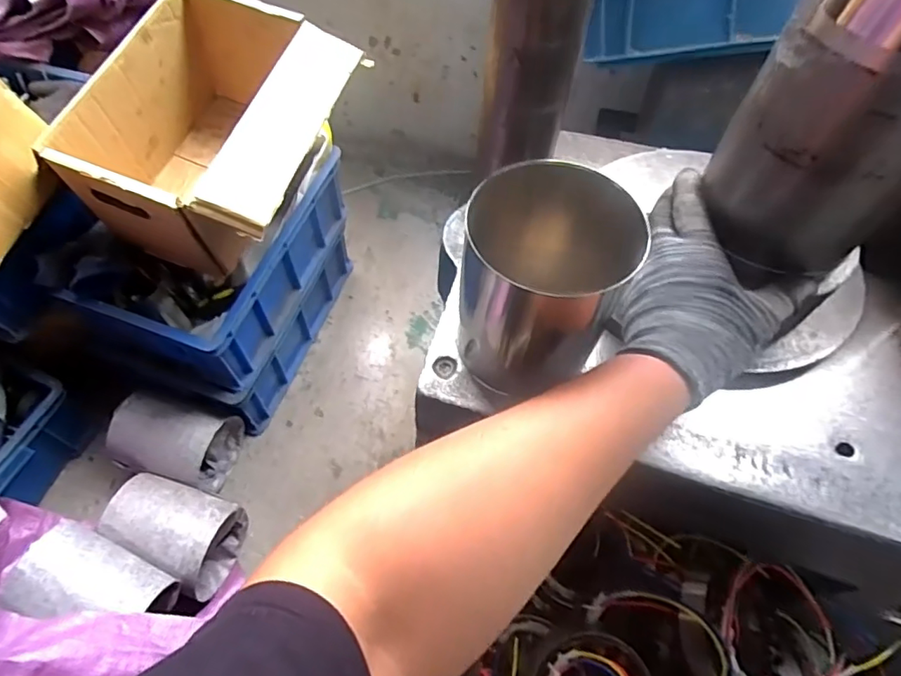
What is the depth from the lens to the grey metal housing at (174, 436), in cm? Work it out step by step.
Edges: (109, 423), (237, 459)
Actual size across the view ≈ 21.0 cm
Apparent size = √((237 - 109)² + (459 - 423)²) = 133 px
Focal length ≈ 540 px
Distance = focal length · actual size / apparent size = 540 · 21.0 / 133 = 85.3 cm
